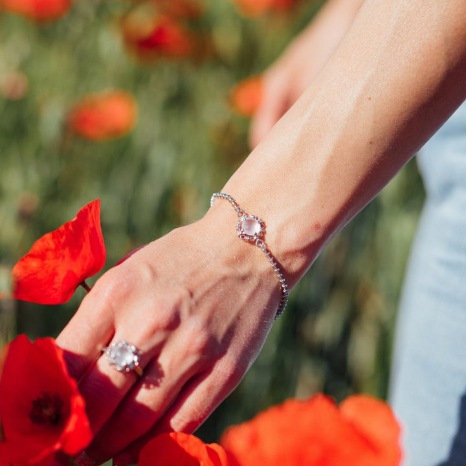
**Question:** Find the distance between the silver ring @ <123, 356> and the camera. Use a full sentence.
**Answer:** The depth of the silver ring @ <123, 356> is 42.0 centimetres.

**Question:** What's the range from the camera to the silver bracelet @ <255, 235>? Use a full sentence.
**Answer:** The silver bracelet @ <255, 235> has a depth from the camera of 46.3 centimetres.

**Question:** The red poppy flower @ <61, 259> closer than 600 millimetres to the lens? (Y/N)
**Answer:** Y

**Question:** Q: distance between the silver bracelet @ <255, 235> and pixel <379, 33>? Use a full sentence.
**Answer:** The distance from the silver bracelet @ <255, 235> to pixel <379, 33> is 11.1 centimetres.

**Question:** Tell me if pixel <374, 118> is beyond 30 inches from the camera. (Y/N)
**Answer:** N

